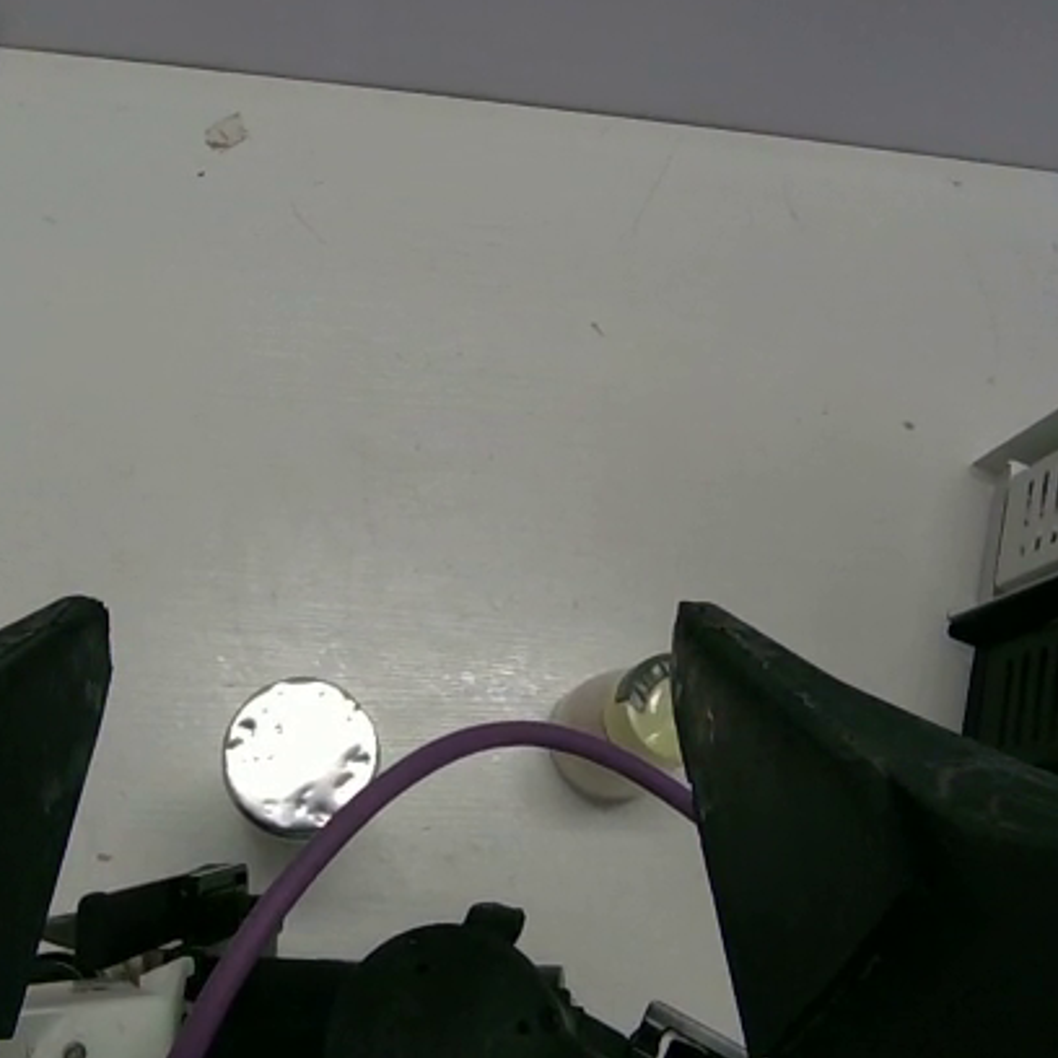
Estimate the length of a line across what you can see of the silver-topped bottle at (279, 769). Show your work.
Real size ~ 5.7 cm
Edge pixels: (239, 810), (351, 698)
Apparent size = sqrt((351 - 239)**2 + (810 - 698)**2) = 158 px
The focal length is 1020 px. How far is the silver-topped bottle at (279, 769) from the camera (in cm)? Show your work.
Depth = focal length * real size / apparent size = 1020 * 5.7 / 158 = 36.8 cm
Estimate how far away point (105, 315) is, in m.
0.595
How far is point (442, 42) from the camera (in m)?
0.643
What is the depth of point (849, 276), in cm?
67.3
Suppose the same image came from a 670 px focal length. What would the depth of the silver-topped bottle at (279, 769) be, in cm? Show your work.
Depth = focal length * real size / apparent size = 670 * 5.7 / 158 = 24.2 cm
